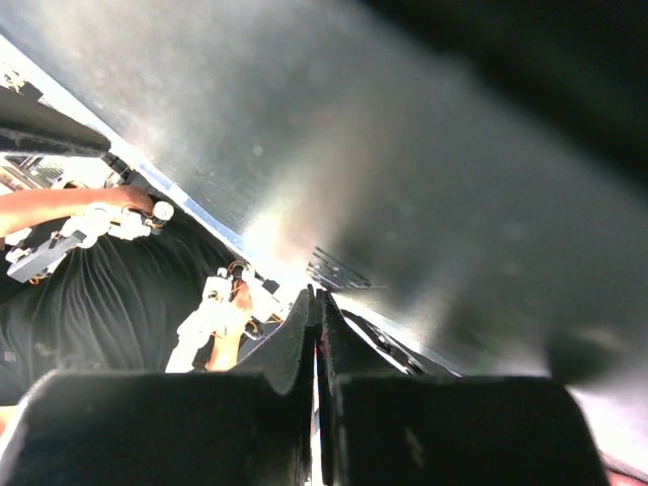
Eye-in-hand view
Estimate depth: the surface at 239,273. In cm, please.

89.6 cm

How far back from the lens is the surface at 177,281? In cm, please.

89.7 cm

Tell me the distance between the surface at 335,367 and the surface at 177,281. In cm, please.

88.5 cm

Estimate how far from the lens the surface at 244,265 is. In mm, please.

909 mm

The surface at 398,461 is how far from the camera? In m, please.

0.030 m

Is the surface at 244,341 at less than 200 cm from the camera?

Yep

